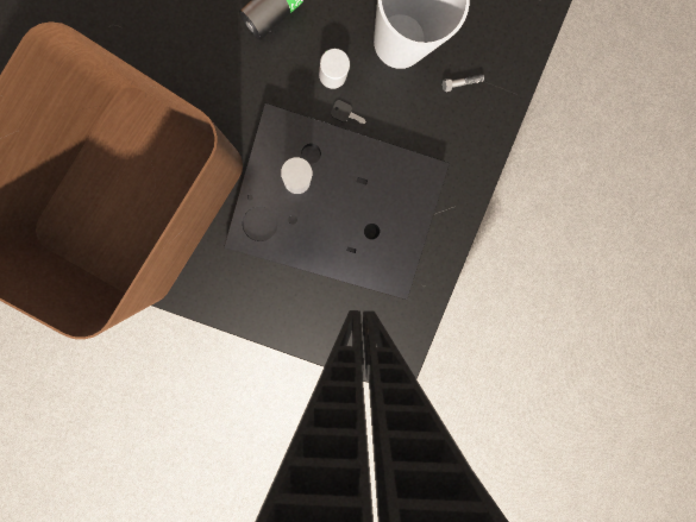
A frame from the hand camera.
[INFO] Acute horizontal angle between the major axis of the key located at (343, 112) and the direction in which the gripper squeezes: 23 degrees
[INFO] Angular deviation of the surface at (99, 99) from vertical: 0 degrees
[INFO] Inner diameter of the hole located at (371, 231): 2 cm
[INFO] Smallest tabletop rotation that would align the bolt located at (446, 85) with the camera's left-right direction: 12 degrees
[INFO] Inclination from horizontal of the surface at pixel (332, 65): 0 degrees
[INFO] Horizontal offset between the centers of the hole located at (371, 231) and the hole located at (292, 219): 9 cm
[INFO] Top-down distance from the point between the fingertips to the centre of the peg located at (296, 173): 9 cm
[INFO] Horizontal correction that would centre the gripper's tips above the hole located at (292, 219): 5 cm
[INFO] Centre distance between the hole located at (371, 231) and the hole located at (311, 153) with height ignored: 11 cm
